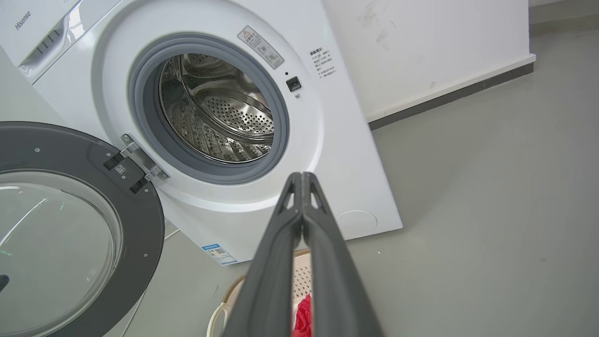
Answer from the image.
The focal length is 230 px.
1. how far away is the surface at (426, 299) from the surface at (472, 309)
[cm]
8.5 cm
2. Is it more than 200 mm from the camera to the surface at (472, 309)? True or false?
true
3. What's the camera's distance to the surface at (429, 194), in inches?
26.9 in
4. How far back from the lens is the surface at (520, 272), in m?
0.439 m
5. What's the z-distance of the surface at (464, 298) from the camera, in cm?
45.4 cm
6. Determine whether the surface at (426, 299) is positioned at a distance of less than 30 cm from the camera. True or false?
false
